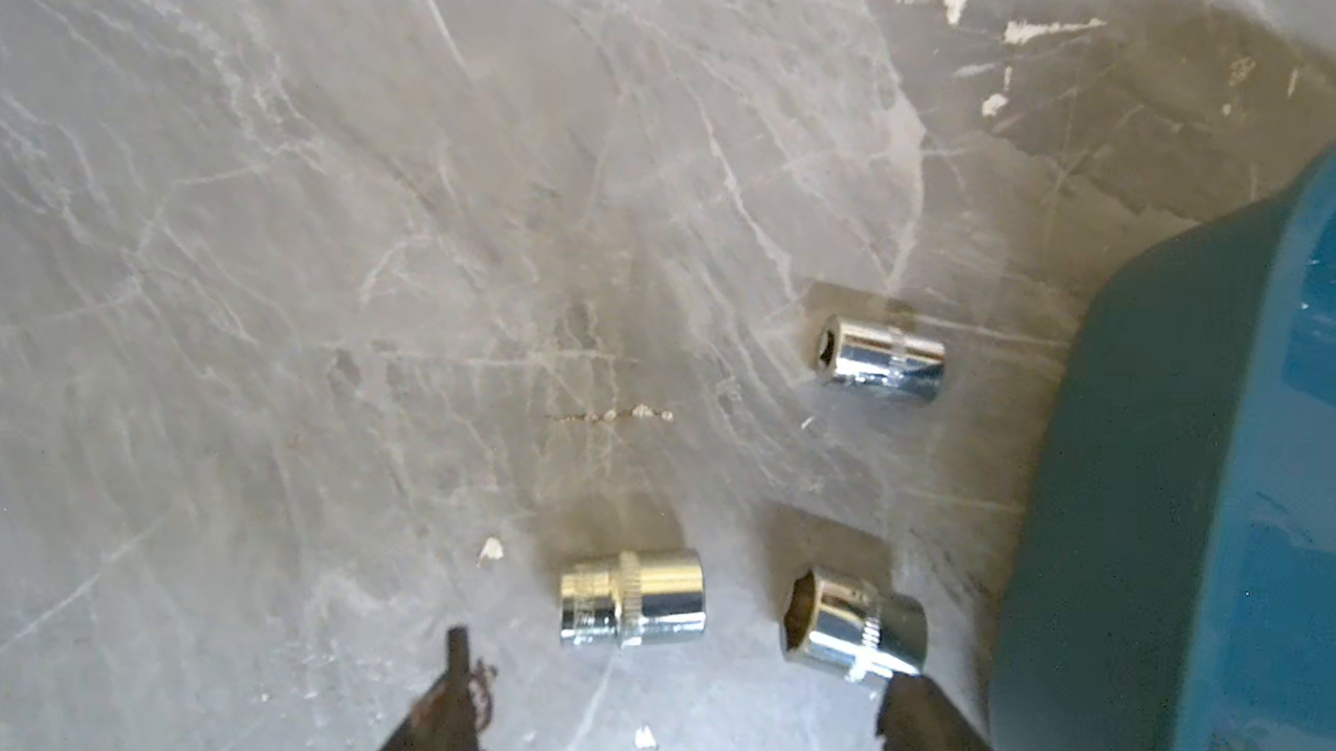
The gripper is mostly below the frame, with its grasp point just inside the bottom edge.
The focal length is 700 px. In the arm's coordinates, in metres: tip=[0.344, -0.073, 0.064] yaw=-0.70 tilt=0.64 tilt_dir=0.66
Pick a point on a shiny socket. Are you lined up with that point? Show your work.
Shiny socket: pixel (629, 594)
Spot straight below the gripper: (635, 619)
Offset right in the picture ≈ -0.002 m
Offset up in the picture ≈ 0.005 m
Picture right, in the arm's axes = (cos(yaw), sin(yaw)) = (cos(-0.70), sin(-0.70)) = (0.765, -0.644)
Picture up, in the arm's axes = (-sin(yaw), cos(yaw)) = (0.644, 0.765)
Move = offset right · picture right + offset up · picture up = -0.002 · (0.765, -0.644) + 0.005 · (0.644, 0.765) = (0.002, 0.005) m
Goal = tip + move = (0.344, -0.073) + (0.002, 0.005) = (0.346, -0.068) m
Distance to move = √(0.002² + 0.005²) = 0.005 m
Lined up (within 0.02 m)? 0.005 < 0.02, so yes
